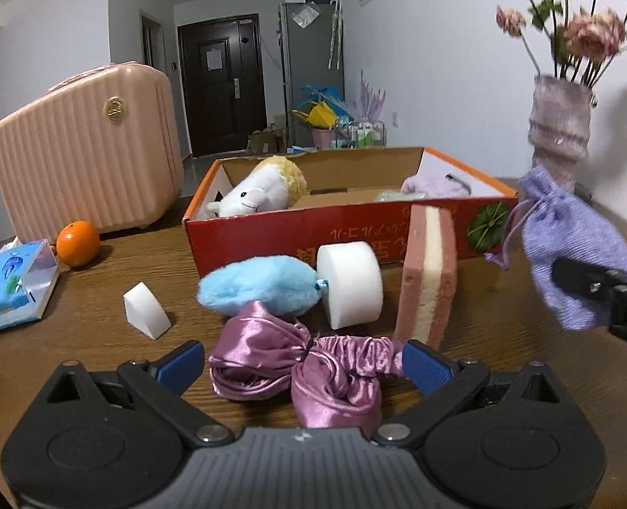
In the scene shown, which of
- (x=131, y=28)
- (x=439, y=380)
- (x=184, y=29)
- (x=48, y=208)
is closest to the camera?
(x=439, y=380)

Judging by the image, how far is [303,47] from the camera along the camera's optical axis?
2.369m

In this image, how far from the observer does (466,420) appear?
0.190 feet

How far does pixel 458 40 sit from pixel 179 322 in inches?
51.93

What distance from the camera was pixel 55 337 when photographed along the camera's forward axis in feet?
0.686

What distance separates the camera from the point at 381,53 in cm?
164.7

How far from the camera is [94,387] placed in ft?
0.217

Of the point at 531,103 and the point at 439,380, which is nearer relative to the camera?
the point at 439,380

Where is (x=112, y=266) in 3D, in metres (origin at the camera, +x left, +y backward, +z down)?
(0.240, -0.315, 0.012)

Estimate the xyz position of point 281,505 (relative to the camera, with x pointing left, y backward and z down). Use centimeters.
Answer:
(0.5, -3.8, 4.0)

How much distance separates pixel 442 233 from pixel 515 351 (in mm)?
107

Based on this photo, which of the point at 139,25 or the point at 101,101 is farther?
the point at 139,25

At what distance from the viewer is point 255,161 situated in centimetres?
43.1

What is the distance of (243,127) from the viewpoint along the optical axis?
168.47 inches

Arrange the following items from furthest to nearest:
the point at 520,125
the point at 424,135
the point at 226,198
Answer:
the point at 424,135, the point at 520,125, the point at 226,198

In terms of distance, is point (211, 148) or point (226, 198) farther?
point (211, 148)

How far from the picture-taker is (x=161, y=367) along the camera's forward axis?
9.6 cm

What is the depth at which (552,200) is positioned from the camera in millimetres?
162

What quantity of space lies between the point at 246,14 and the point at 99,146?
451.7 cm

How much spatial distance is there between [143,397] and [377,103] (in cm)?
216.3

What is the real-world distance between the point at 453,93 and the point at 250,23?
3.851 m

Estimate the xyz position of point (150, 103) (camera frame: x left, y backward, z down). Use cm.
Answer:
(20.4, -32.2, -19.4)

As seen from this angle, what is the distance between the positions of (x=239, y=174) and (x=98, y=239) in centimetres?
22.0
